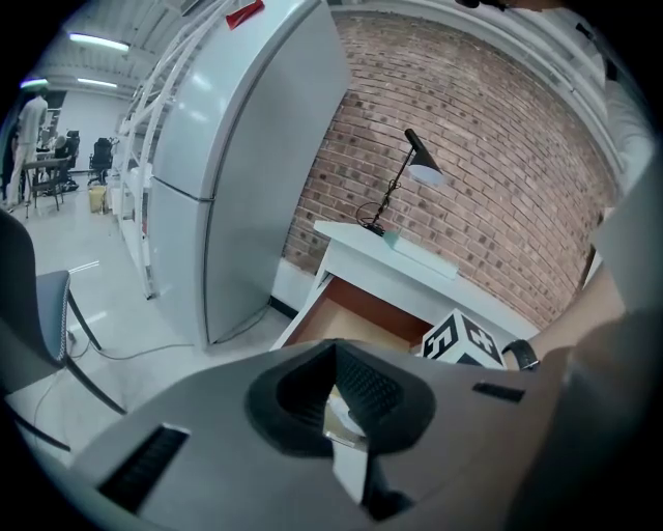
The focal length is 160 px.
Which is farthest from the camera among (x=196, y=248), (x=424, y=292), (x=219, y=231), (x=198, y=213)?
(x=219, y=231)

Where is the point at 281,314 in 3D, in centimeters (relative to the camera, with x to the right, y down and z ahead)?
(-34.5, 34.5, 101.1)

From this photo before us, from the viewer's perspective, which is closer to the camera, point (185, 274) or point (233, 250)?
point (185, 274)

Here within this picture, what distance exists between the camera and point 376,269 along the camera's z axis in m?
0.287

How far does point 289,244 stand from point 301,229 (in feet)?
0.415

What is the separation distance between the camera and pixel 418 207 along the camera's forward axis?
696 millimetres

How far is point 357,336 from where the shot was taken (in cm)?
38.3

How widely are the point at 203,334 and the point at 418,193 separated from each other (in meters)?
1.174

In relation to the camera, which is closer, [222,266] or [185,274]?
[185,274]

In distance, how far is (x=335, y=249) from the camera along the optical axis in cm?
30.1

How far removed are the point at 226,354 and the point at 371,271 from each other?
2.663 feet

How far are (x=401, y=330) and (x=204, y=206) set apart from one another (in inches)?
24.85

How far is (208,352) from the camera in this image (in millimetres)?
582

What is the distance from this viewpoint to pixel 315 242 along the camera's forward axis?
0.893 metres

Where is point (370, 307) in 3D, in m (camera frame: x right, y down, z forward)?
(0.103, 0.116, 0.403)

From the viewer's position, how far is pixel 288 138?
1.572ft

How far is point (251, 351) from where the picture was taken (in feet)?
2.341

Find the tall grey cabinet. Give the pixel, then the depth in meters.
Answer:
(249,157), 0.387 meters
